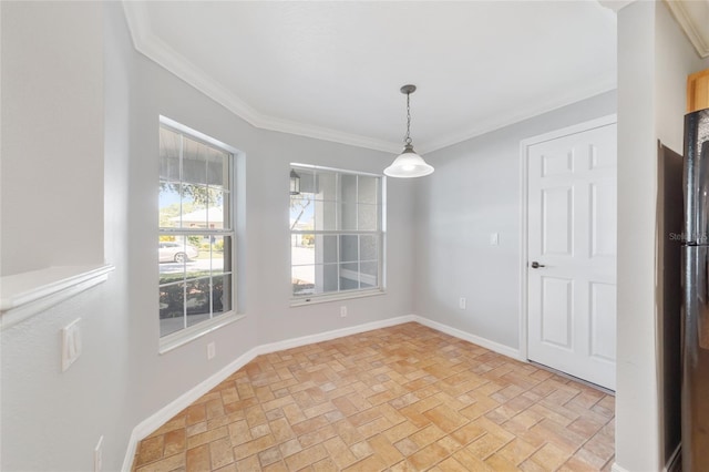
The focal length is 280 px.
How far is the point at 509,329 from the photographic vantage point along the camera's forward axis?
295 centimetres

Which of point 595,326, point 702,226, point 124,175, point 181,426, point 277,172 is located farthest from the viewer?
point 277,172

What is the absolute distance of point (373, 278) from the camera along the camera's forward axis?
389cm

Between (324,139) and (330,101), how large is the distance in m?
0.75

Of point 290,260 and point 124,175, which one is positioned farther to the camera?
point 290,260

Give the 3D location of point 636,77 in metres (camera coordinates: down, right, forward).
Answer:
(-0.78, 1.38, 1.37)

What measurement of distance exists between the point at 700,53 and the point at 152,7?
3.30 m

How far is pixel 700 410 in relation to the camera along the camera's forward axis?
1275 millimetres

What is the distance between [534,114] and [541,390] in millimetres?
2491

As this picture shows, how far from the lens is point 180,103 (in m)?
2.04

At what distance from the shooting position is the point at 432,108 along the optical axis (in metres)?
2.76

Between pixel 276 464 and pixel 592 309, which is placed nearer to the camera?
pixel 276 464

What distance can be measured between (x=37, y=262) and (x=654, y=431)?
8.59ft

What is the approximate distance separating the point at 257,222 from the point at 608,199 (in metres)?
3.13

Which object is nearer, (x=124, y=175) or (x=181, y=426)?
(x=124, y=175)

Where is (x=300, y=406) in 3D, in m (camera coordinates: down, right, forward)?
(1.27, -0.40, 2.08)

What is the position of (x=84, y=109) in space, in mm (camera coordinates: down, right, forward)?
(-485, -1031, 1069)

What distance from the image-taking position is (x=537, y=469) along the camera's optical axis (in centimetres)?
152

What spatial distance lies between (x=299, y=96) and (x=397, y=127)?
123 cm

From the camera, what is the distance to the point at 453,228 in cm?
353

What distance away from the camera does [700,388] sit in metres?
1.28

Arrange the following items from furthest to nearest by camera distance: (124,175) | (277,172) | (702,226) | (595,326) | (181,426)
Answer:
(277,172) → (595,326) → (181,426) → (124,175) → (702,226)

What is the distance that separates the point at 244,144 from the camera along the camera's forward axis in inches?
107
